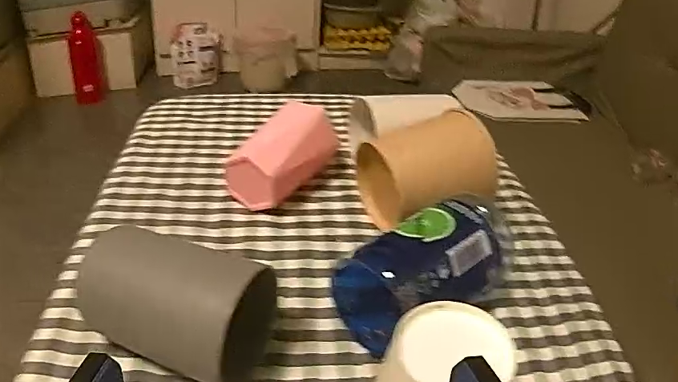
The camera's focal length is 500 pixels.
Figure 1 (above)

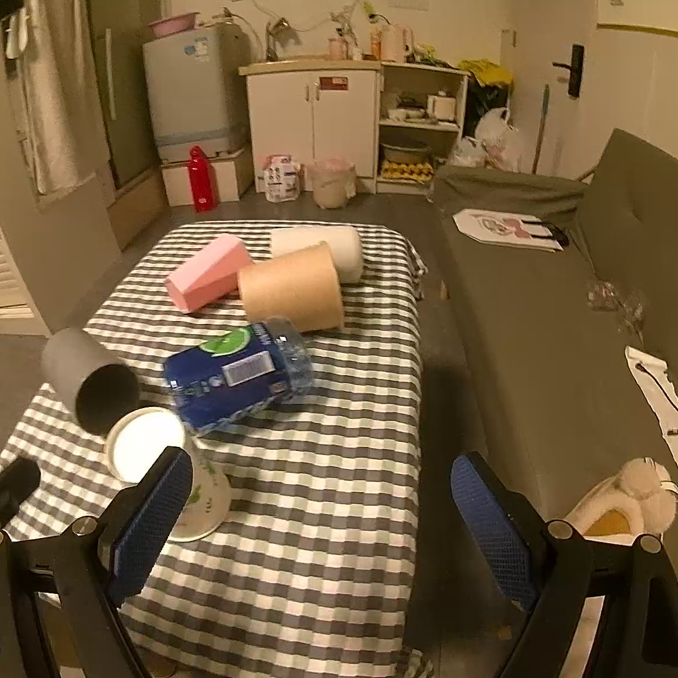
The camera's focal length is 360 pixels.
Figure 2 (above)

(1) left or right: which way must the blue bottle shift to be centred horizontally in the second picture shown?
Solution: right
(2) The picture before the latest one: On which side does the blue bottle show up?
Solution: right
